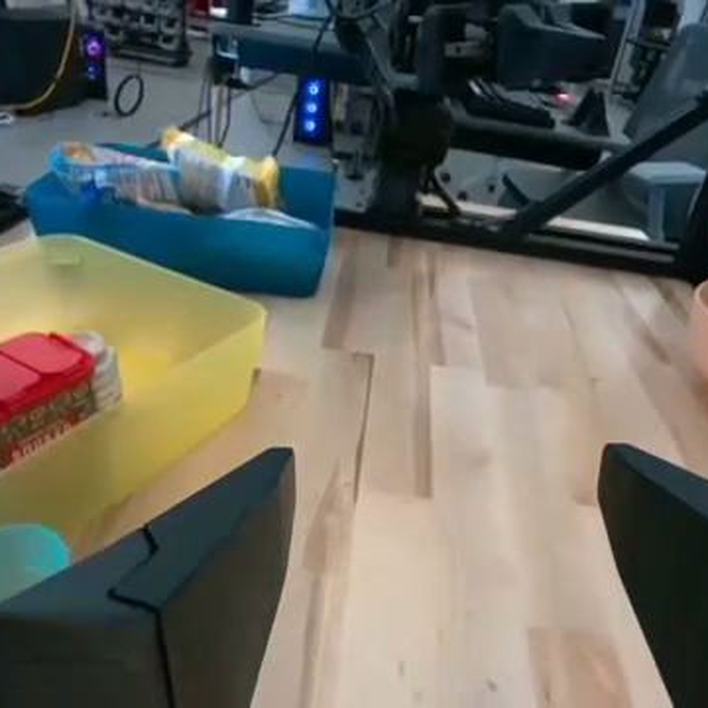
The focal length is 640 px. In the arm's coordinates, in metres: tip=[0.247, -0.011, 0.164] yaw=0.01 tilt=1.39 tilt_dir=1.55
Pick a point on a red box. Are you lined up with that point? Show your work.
Red box: pixel (24, 394)
Where the gripper would land if lowered vertically: below the picture
Error right in the picture ≈ -0.155 m
Error up in the picture ≈ 0.141 m
Picture right, in the arm's axes = (cos(yaw), sin(yaw)) = (cos(0.01), sin(0.01)) = (1.000, 0.010)
Picture up, in the arm's axes = (-sin(yaw), cos(yaw)) = (-0.010, 1.000)
Move = error right × picture right + error up × picture up = -0.155 × (1.000, 0.010) + 0.141 × (-0.010, 1.000) = (-0.156, 0.139) m
New position = tip + move = (0.247, -0.011) + (-0.156, 0.139) = (0.091, 0.128) m
Length of the move = √((-0.156)² + 0.139²) = 0.209 m
Lined up (within 0.02 m)? 0.209 ≥ 0.02, so no
